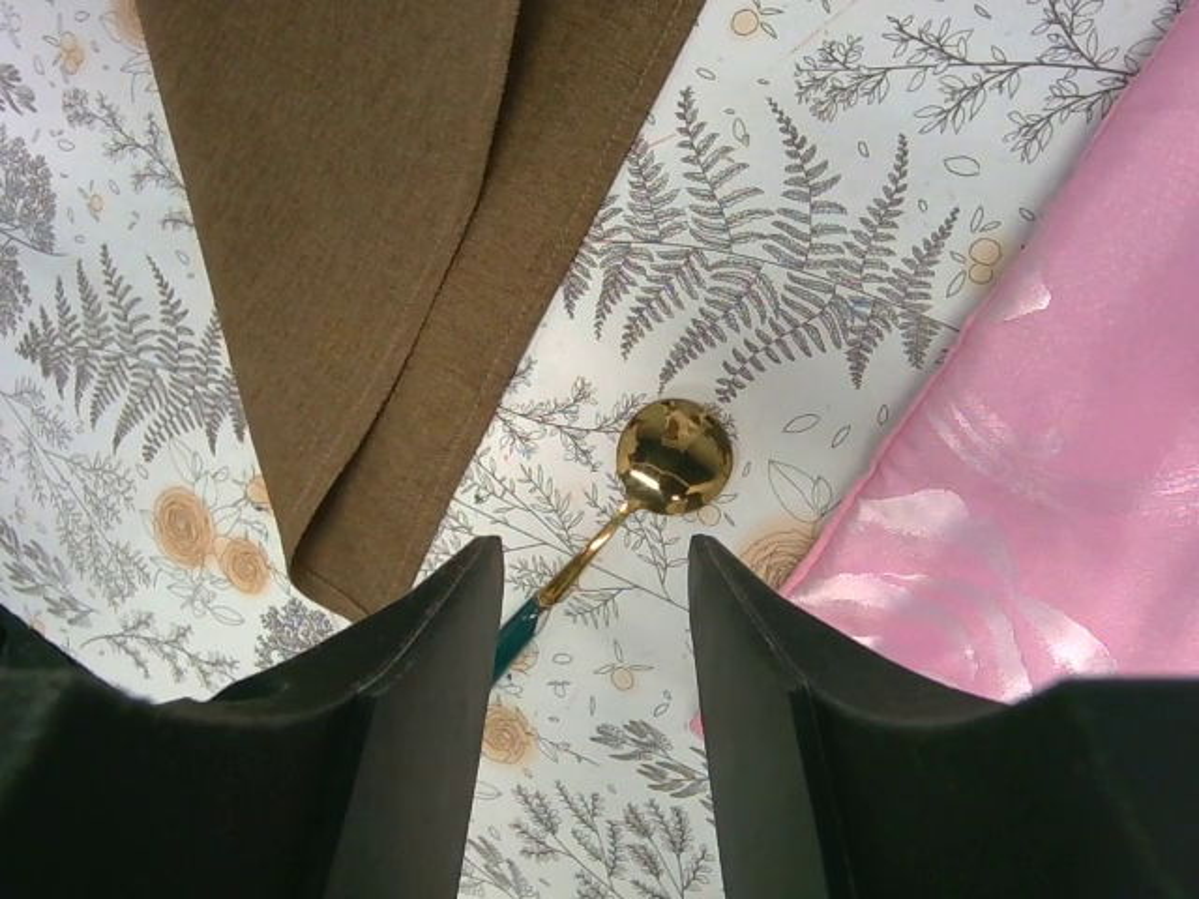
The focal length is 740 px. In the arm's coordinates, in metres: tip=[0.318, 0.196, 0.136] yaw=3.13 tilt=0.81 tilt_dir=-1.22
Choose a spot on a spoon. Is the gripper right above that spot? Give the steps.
Spoon: pixel (671, 450)
Where the gripper would land: (700, 483)
Gap right in the image ≈ -0.008 m
Gap up in the image ≈ 0.011 m
Image right, in the arm's axes = (cos(yaw), sin(yaw)) = (cos(3.13), sin(3.13)) = (-1.000, 0.012)
Image up, in the arm's axes = (-sin(yaw), cos(yaw)) = (-0.012, -1.000)
Move = gap right * image right + gap up * image up = -0.008 * (-1.000, 0.012) + 0.011 * (-0.012, -1.000) = (0.008, -0.011) m
New position = tip + move = (0.318, 0.196) + (0.008, -0.011) = (0.326, 0.185) m
Distance to move = sqrt(0.008^2 + (-0.011)^2) = 0.014 m
Lined up (within 0.02 m)? 0.014 < 0.02, so yes
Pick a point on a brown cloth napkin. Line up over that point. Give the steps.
Brown cloth napkin: pixel (401, 163)
Where the gripper would land: (700, 483)
Gap right in the image ≈ -0.125 m
Gap up in the image ≈ 0.116 m
Image right, in the arm's axes = (cos(yaw), sin(yaw)) = (cos(3.13), sin(3.13)) = (-1.000, 0.012)
Image up, in the arm's axes = (-sin(yaw), cos(yaw)) = (-0.012, -1.000)
Move = gap right * image right + gap up * image up = -0.125 * (-1.000, 0.012) + 0.116 * (-0.012, -1.000) = (0.124, -0.118) m
New position = tip + move = (0.318, 0.196) + (0.124, -0.118) = (0.442, 0.078) m
Distance to move = sqrt(0.124^2 + (-0.118)^2) = 0.171 m
Already lined up (within 0.02 m)? 0.171 >= 0.02, so no
